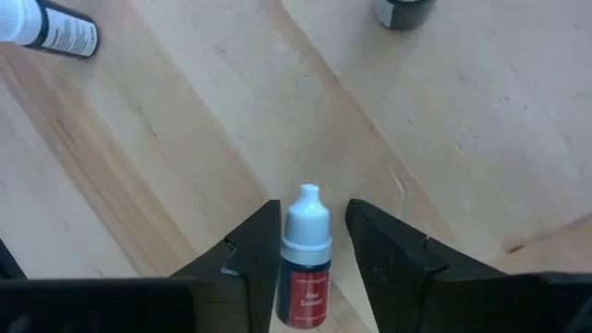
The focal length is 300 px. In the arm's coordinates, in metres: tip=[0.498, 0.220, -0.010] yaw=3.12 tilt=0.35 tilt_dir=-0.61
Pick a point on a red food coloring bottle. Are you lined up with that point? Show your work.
Red food coloring bottle: at (303, 277)
Where the gripper would land: (323, 217)
Gap right in the image ~ -0.001 m
Gap up in the image ~ -0.011 m
Image right, in the arm's axes = (cos(yaw), sin(yaw)) = (cos(3.12), sin(3.12)) = (-1.000, 0.022)
Image up, in the arm's axes = (-sin(yaw), cos(yaw)) = (-0.022, -1.000)
Move = gap right * image right + gap up * image up = -0.001 * (-1.000, 0.022) + (-0.011) * (-0.022, -1.000) = (0.001, 0.011) m
New position = tip + move = (0.498, 0.220) + (0.001, 0.011) = (0.499, 0.231) m
Length of the move = sqrt(0.001**2 + 0.011**2) = 0.011 m
Lined up (within 0.02 m)? 0.011 < 0.02, so yes
